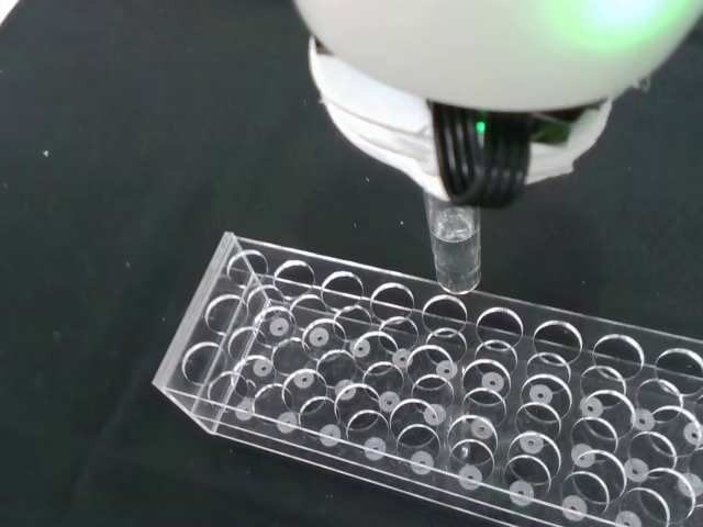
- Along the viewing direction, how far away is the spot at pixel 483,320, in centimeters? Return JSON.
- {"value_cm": 35.6}
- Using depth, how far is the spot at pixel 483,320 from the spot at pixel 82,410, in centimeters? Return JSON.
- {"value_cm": 22.2}
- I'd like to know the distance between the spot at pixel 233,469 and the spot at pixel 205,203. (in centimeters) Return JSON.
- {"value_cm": 16.9}
